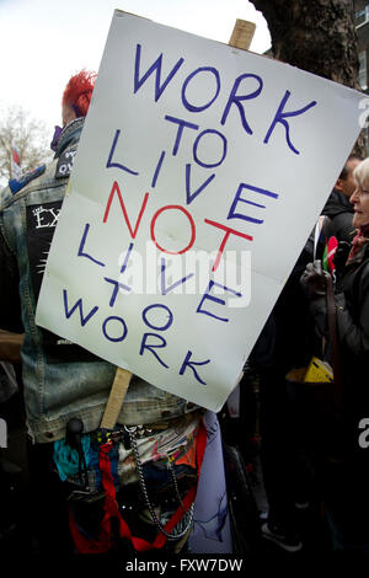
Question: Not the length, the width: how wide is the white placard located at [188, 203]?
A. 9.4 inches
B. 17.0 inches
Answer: B.

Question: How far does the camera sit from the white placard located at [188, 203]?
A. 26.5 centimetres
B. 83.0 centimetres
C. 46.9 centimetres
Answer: B.

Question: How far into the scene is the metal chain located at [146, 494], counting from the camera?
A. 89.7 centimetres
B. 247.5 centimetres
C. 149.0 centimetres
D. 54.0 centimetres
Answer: A.

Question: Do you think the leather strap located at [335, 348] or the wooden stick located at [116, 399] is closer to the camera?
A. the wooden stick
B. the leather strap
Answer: A.

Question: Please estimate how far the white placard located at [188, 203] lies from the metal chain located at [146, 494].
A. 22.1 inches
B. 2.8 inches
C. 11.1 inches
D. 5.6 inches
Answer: A.

